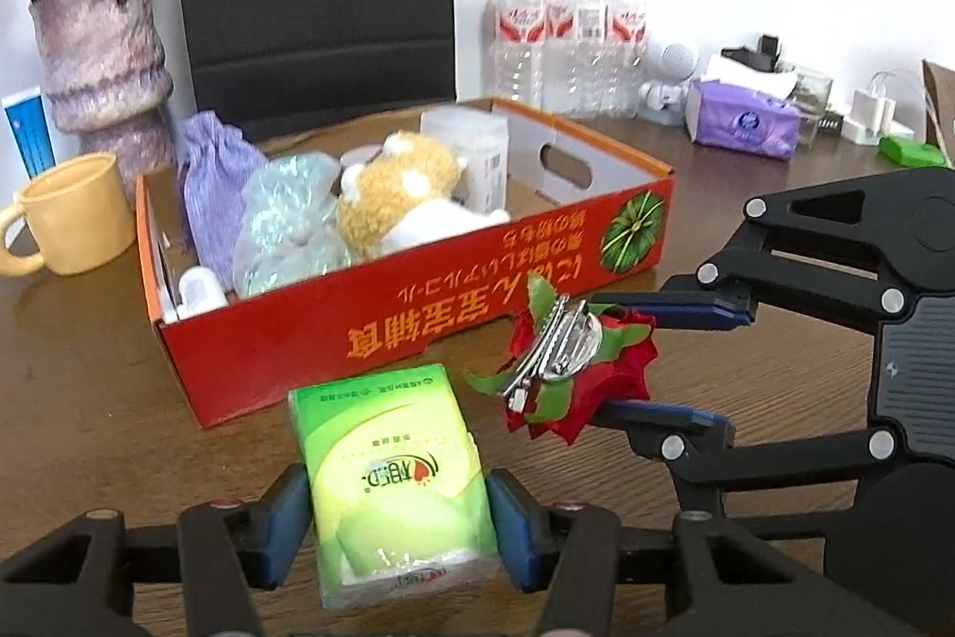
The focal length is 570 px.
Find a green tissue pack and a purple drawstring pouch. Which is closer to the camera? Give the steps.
Green tissue pack: pixel (390, 454), depth ≈ 15.0 cm
Purple drawstring pouch: pixel (216, 161), depth ≈ 39.4 cm
Depths: 15.0 < 39.4
Closer to the camera: green tissue pack
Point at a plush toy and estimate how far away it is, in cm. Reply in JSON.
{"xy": [395, 202], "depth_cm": 33.4}
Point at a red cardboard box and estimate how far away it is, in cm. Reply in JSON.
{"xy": [344, 313], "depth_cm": 28.1}
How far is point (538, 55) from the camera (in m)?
0.604
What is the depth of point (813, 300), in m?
0.135
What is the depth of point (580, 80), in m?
0.648
